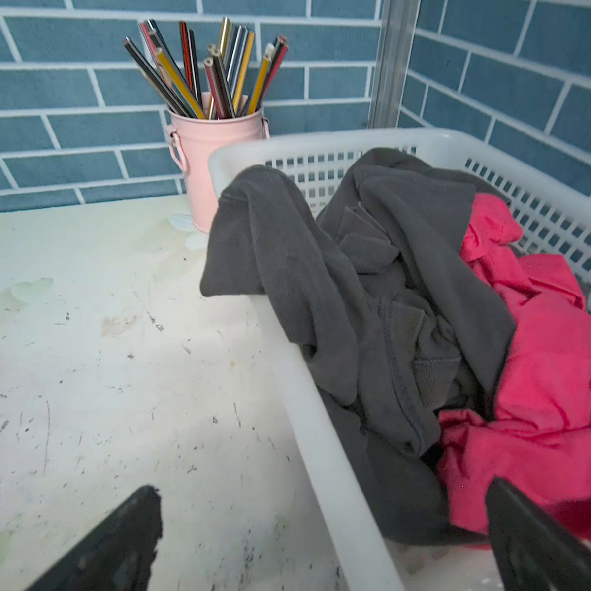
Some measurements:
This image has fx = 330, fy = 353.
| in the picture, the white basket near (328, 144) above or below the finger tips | above |
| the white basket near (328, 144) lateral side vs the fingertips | right |
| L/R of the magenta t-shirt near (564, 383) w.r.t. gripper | right |
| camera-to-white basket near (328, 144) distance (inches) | 12.0 |
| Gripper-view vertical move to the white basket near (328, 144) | up |
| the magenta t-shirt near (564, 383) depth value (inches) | 6.6 |
